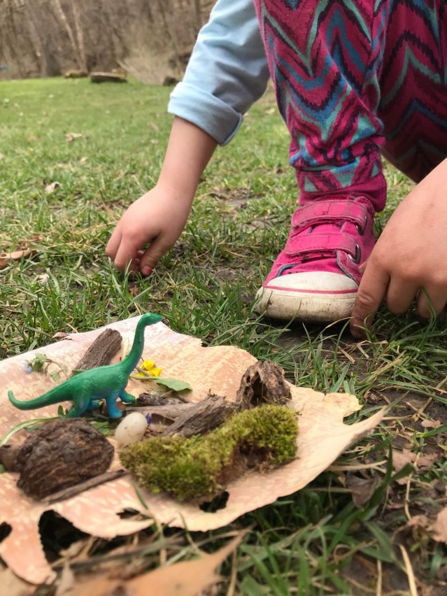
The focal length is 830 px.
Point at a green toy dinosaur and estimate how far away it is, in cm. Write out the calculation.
Location: (96, 381)
Endpoints: (20, 408), (162, 317)
Apparent size = sqrt((162 - 20)^2 + (408 - 317)^2) = 169 px
Physical size: about 8.7 cm
Distance from the camera = focal length * physical size / apparent size = 830 * 8.7 / 169 = 42.7 cm
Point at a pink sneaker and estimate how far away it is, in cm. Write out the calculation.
Location: (320, 262)
Endpoints: (284, 318), (361, 197)
Apparent size = sqrt((361 - 284)^2 + (318 - 197)^2) = 143 px
Physical size: about 10.3 cm
Distance from the camera = focal length * physical size / apparent size = 830 * 10.3 / 143 = 59.8 cm
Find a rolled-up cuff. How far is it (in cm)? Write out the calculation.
Location: (205, 112)
Endpoints: (172, 92), (237, 131)
Apparent size = sqrt((237 - 172)^2 + (131 - 92)^2) = 76 px
Physical size: about 6.6 cm
Distance from the camera = focal length * physical size / apparent size = 830 * 6.6 / 76 = 72.1 cm
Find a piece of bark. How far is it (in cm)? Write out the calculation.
Location: (61, 456)
Endpoints: (17, 481), (105, 439)
Apparent size = sqrt((105 - 17)^2 + (481 - 439)^2) = 98 px
Physical size: about 4.7 cm
Distance from the camera = focal length * physical size / apparent size = 830 * 4.7 / 98 = 39.8 cm
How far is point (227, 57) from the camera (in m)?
0.740
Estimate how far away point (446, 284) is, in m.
0.518
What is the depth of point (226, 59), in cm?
73.9
